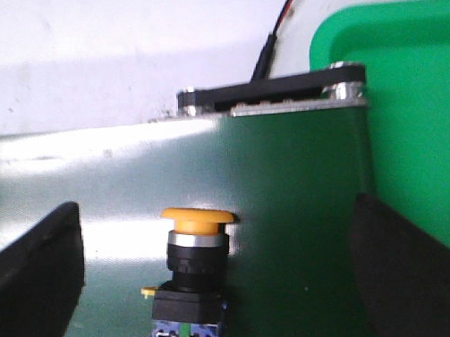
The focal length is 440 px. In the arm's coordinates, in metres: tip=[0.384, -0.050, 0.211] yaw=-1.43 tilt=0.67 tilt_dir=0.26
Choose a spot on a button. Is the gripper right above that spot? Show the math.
Button: pixel (197, 261)
Spot straight below the gripper: (247, 243)
Gap right in the image ≈ -0.024 m
Gap up in the image ≈ -0.009 m
Image right, in the arm's axes = (cos(yaw), sin(yaw)) = (cos(-1.43), sin(-1.43)) = (0.140, -0.990)
Image up, in the arm's axes = (-sin(yaw), cos(yaw)) = (0.990, 0.140)
Move = gap right × image right + gap up × image up = -0.024 × (0.140, -0.990) + (-0.009) × (0.990, 0.140) = (-0.012, 0.022) m
New position = tip + move = (0.384, -0.050) + (-0.012, 0.022) = (0.372, -0.028) m
Distance to move = √((-0.012)² + 0.022²) = 0.025 m
Lined up (within 0.02 m)? 0.025 ≥ 0.02, so no
